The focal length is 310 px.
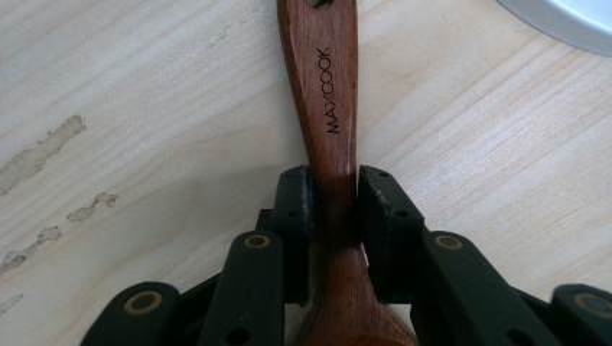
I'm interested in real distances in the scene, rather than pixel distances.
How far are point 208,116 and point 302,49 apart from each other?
0.135 feet

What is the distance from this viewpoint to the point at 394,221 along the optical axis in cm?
7.1

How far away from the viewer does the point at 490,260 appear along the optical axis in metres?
0.120

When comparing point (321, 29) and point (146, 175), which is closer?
point (321, 29)

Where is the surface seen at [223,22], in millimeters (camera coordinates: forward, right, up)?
(101, -27, 49)

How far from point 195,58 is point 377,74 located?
6.1 cm

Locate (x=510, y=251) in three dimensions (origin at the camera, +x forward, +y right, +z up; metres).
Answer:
(0.120, 0.079, -0.030)

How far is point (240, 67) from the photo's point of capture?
10.4cm

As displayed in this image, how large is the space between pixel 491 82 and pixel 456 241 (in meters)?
0.069

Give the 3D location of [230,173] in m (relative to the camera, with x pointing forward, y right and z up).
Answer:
(0.109, -0.026, 0.000)

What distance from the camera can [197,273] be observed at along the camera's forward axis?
0.113m

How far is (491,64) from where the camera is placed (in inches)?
4.29

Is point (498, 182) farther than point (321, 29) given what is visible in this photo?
Yes

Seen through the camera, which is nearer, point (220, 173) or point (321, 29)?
point (321, 29)

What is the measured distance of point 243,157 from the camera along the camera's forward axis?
4.26 inches

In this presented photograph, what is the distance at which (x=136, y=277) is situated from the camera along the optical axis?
11.2 cm

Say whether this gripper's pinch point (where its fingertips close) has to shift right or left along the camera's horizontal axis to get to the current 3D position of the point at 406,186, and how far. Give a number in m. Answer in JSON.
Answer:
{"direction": "right", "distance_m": 0.027}

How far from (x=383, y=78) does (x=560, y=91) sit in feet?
0.215

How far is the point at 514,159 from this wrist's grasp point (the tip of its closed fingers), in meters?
0.068

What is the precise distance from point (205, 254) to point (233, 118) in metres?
0.049

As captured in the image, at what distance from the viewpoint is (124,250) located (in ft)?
0.362

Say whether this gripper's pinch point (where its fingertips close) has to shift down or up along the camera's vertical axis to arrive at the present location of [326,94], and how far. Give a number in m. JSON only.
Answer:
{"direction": "up", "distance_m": 0.029}

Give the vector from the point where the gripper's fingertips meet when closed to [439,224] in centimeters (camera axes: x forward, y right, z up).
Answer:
(0.3, 4.0, -1.2)

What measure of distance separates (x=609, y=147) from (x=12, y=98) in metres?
0.210

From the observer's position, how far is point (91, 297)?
0.112 m
